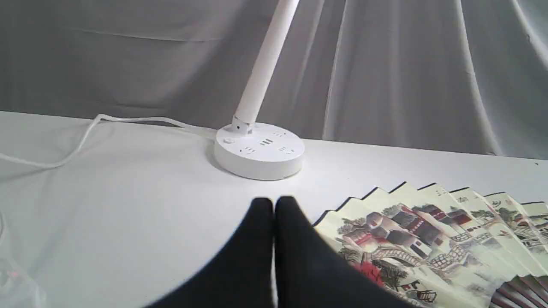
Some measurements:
Q1. Range to the point at (120,93), in inches? Leave out the unit.
A1. 45.6

Q2. Let me know the depth of the point at (348,231). I need it in inches. Leave out the unit.
A2. 18.5

Q3. I want to know how far the point at (210,236) is from the camera. I need it in inches. Leave out the unit.
A3. 17.3

Q4. When you look at this photo, can you tell me which of the two, the point at (340,193) or the point at (137,49), is positioned farther away from the camera that took it?
A4. point at (137,49)

